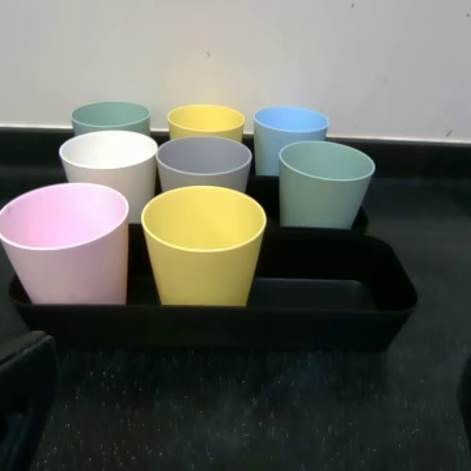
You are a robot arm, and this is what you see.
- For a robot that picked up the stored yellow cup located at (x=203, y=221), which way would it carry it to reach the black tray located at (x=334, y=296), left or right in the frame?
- right
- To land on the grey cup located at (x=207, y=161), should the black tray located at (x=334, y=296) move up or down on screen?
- up
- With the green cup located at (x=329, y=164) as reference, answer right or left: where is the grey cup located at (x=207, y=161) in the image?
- left
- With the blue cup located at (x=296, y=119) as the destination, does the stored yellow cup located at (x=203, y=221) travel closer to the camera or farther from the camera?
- farther
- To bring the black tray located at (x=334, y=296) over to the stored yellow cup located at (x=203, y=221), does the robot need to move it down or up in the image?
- up
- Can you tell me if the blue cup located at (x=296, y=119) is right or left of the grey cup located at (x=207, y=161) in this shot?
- right
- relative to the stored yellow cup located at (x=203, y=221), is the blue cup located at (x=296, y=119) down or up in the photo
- up
